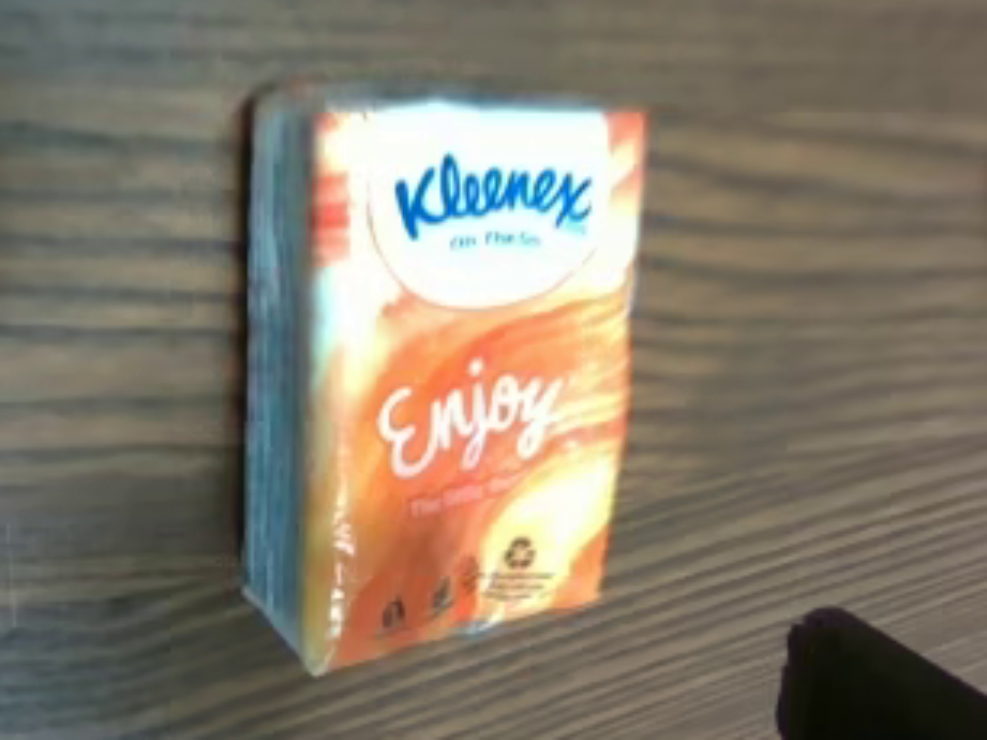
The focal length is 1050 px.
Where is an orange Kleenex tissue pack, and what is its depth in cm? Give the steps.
Pixel: (445, 217)
Opposite edges: (429, 639), (450, 93)
Span in pixels = √((450 − 429)² + (639 − 93)²) = 546 px
True span ≈ 7.5 cm
Depth = focal length × true span ÷ span in pixels = 1050 × 7.5 ÷ 546 = 14.4 cm
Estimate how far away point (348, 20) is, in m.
0.149
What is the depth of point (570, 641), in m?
0.194
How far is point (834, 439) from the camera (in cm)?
21.9
